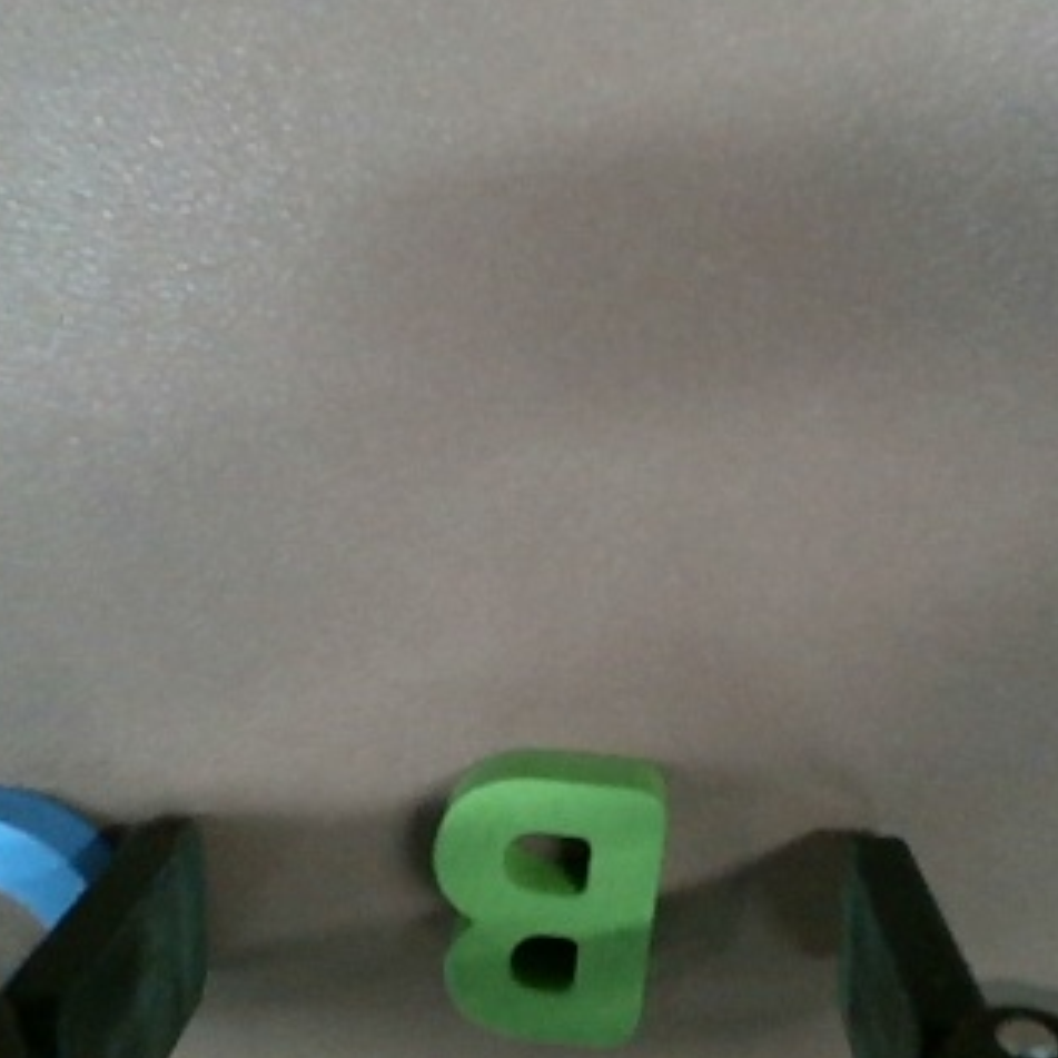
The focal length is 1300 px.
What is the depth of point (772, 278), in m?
0.138
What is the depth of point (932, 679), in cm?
14.4
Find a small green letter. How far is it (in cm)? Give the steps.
Position in the image: (549, 842)
Opposite edges: (527, 1039), (559, 754)
Apparent size = sqrt((559 - 527)^2 + (1039 - 754)^2) = 287 px
Physical size: about 3.2 cm
Depth = focal length * physical size / apparent size = 1300 * 3.2 / 287 = 14.5 cm
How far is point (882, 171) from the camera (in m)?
0.137
